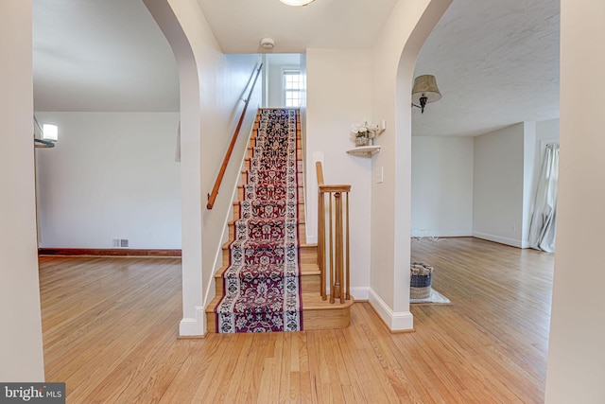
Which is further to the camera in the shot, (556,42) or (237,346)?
(556,42)

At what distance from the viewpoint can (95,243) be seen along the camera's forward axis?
449 cm

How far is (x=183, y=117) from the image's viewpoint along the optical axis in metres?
1.89

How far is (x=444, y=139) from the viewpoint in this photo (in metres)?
6.25

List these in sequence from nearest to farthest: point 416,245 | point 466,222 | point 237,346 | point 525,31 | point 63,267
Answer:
point 237,346 < point 525,31 < point 63,267 < point 416,245 < point 466,222

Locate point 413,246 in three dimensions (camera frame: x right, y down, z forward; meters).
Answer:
(2.24, 0.90, 5.19)

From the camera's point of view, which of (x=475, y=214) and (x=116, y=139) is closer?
(x=116, y=139)

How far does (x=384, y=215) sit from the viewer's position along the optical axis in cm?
219

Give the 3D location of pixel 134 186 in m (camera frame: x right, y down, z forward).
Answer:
(-2.91, -0.26, 4.46)

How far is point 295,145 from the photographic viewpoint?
3.93 meters

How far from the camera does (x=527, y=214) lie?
5.07 meters

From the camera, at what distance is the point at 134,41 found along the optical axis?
2.51m

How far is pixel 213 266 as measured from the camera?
2199mm

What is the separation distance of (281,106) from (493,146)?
510 centimetres

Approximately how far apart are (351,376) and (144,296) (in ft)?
7.61

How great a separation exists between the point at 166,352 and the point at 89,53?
3050 millimetres

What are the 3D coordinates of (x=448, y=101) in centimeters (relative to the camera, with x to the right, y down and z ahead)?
(229, -157, 403)

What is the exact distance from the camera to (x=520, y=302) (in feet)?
8.19

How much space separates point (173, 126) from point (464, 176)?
6518 mm

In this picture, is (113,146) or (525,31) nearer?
(525,31)

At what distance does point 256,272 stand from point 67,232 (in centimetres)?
437

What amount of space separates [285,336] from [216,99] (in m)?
2.09

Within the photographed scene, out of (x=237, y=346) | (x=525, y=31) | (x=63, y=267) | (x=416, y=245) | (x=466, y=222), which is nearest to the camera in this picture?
(x=237, y=346)
